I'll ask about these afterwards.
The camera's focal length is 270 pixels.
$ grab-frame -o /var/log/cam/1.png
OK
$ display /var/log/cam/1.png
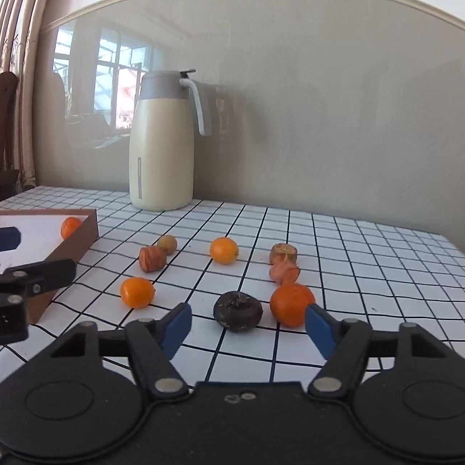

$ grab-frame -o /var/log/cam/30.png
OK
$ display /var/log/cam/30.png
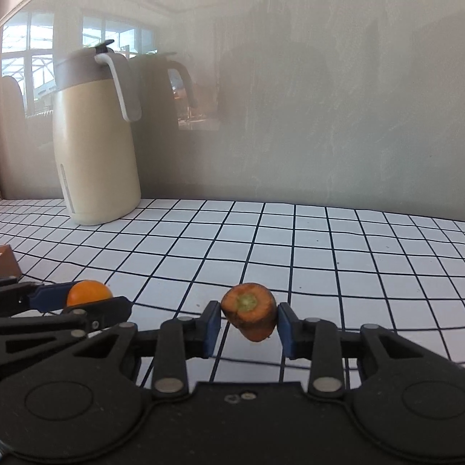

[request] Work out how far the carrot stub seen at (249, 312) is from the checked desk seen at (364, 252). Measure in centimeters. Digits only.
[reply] 19.6
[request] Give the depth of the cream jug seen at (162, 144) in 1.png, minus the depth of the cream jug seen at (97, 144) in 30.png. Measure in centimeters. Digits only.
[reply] 12.8
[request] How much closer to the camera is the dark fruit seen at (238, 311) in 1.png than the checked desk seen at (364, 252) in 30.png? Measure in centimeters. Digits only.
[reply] 5.8
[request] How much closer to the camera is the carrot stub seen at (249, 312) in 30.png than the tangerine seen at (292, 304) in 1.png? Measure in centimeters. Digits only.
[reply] 9.1
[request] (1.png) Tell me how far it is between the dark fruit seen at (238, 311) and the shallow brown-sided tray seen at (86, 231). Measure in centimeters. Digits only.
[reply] 24.9
